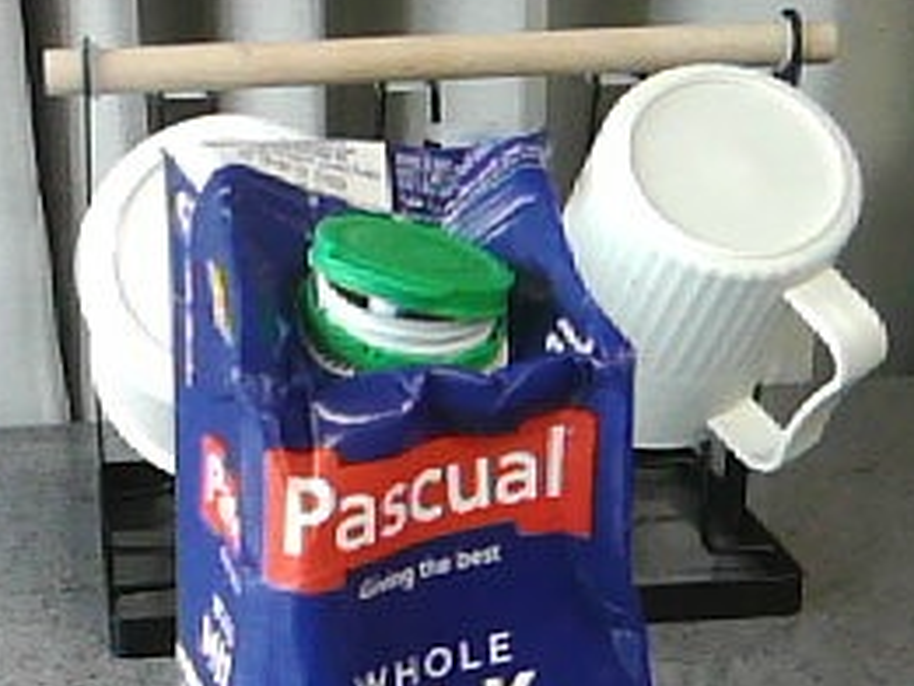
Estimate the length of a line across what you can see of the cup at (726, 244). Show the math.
Actual span ≈ 12.0 cm
Edge pixels: (669, 71), (797, 456)
Span in pixels = √((797 - 669)² + (456 - 71)²) = 406 px
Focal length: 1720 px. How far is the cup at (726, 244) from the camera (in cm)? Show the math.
Distance from the camera = focal length · actual span / span in pixels = 1720 · 12.0 / 406 = 50.8 cm
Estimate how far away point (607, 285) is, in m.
0.497
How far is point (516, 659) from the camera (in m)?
0.255
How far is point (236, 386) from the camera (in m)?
0.243
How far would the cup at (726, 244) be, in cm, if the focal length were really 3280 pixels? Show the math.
Distance from the camera = focal length · actual span / span in pixels = 3280 · 12.0 / 406 = 96.9 cm
